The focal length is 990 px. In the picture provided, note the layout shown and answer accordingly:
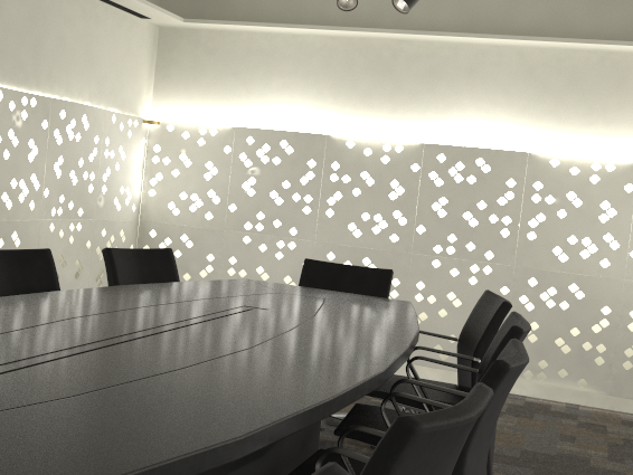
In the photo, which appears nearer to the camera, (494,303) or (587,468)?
(494,303)

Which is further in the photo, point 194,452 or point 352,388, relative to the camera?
point 352,388

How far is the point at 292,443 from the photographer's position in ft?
9.30

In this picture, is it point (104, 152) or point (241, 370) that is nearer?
point (241, 370)

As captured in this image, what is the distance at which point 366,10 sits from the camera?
6092mm

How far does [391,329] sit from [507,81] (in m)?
3.07

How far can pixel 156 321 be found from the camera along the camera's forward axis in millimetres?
2785

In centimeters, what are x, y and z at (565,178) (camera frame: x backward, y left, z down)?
(-567, -140, -33)

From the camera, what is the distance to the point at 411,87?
237 inches

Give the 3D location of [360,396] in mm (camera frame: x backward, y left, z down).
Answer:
(-2237, -99, 358)

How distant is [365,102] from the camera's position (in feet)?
20.0

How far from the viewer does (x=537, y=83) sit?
5.82m

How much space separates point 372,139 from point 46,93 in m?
1.93

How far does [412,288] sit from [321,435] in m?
1.72

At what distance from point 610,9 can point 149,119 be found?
2.90m

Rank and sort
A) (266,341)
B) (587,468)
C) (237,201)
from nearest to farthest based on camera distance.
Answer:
(266,341), (587,468), (237,201)

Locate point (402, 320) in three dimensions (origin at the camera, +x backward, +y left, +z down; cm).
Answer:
(-345, -29, 29)

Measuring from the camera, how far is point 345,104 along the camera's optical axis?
6138 millimetres

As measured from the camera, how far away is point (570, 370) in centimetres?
568

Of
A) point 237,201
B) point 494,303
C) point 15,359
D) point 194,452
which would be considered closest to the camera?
point 194,452

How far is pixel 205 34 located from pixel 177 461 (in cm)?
521

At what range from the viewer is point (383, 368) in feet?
8.02

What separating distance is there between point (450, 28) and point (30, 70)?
2.46 meters
